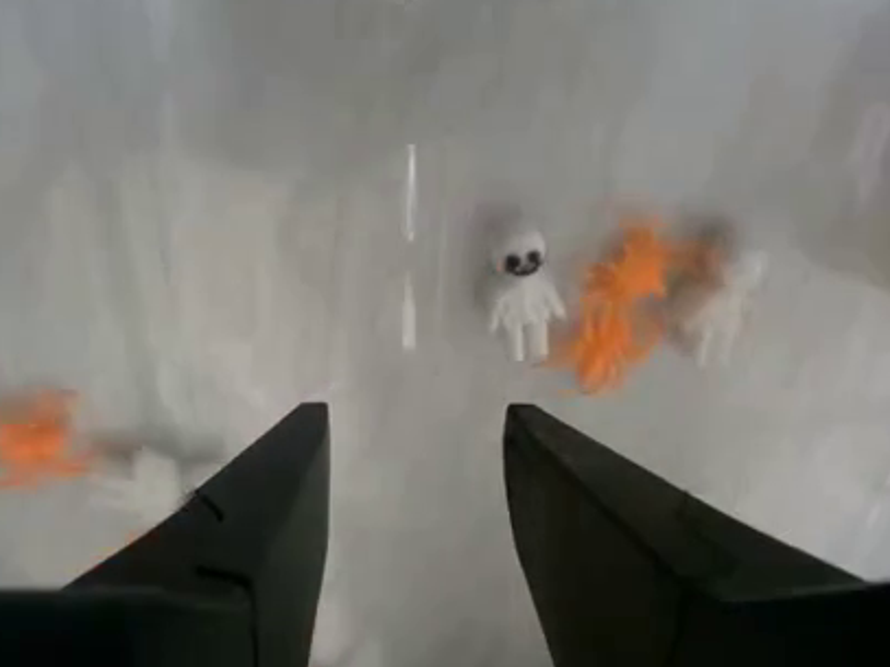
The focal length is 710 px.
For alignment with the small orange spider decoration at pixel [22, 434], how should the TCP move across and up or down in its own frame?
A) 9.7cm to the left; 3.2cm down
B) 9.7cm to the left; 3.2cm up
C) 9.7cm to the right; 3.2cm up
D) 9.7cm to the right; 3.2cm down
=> A)
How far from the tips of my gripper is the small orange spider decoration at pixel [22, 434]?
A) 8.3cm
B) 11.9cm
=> B)
